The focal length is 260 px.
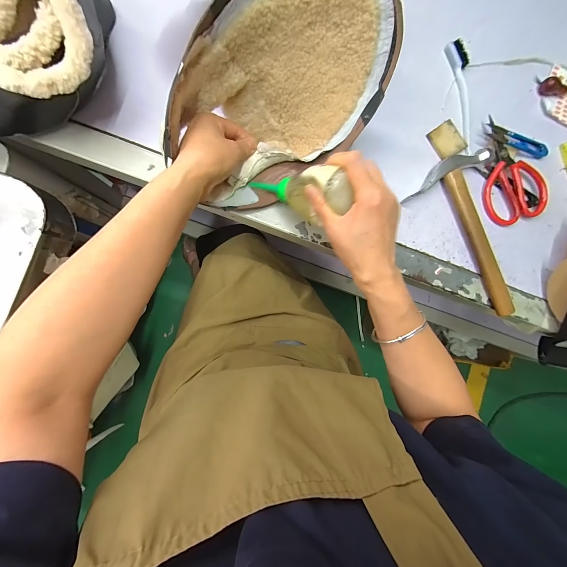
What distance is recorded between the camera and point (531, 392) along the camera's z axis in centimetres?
121.9

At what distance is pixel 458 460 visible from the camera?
18.2 cm

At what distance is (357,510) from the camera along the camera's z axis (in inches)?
6.24

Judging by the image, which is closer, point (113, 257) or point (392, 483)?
point (392, 483)

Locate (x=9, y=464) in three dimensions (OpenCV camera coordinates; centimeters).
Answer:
(-15.2, 10.0, 14.3)

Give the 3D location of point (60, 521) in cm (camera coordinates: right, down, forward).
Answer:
(-12.3, 13.1, 14.3)

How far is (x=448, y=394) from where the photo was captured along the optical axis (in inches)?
11.09

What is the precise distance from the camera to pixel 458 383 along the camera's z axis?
0.29m

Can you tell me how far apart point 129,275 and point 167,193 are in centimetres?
7.8

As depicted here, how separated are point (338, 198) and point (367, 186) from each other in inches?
1.19

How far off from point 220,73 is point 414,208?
11.69 inches

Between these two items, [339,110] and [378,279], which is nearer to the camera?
[378,279]

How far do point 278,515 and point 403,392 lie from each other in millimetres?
219

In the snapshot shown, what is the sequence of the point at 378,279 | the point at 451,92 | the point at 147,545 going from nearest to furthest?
the point at 147,545
the point at 378,279
the point at 451,92

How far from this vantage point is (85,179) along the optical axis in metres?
0.49

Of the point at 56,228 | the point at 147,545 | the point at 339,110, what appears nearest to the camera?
the point at 147,545

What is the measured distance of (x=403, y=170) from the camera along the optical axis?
14.99 inches

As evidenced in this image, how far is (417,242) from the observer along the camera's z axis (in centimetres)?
37.2

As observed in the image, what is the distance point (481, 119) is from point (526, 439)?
161.0 centimetres

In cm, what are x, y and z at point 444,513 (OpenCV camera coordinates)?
(9.6, 13.7, 15.3)

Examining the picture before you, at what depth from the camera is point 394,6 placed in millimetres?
232

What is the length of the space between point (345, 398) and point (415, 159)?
34.5 cm

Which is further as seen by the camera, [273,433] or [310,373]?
[310,373]
